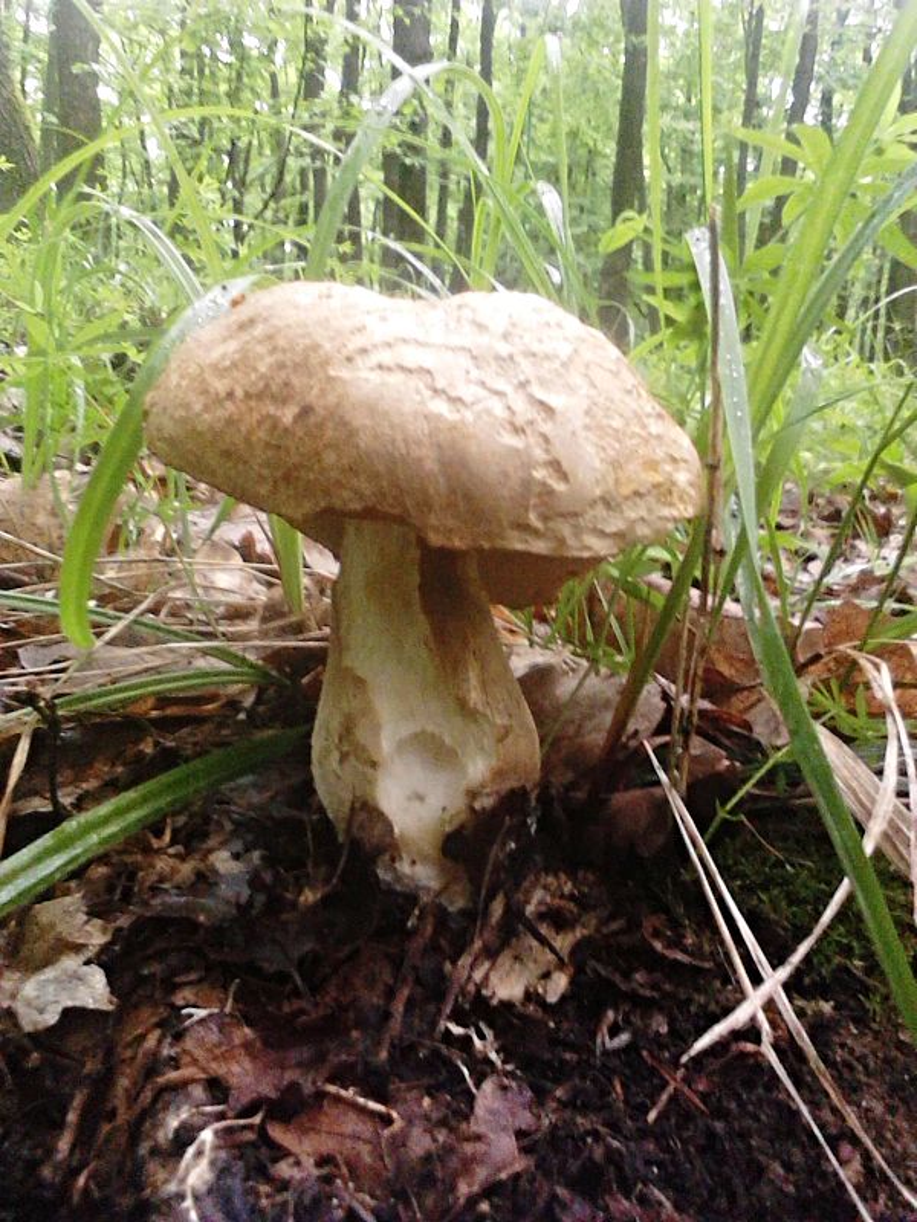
Compute the depth of the mushroom at <427, 521> in camera coordinates. I need it in cm. 20.7cm.
what is distance between the green grass blade at <121, 466> and the mushroom stem at <416, 706>
I need it in cm. 8.0cm.
How far away from the viewer does the mushroom stem at <416, 706> sit (cm)? 25.8cm.
Next: the green grass blade at <121, 466> or the dead leaf at <575, 711>, which is closer to the camera? The green grass blade.
If you measured straight from the mushroom at <427, 521> to point <477, 834> with a ruler, what would you get (cm)? 7.8cm.
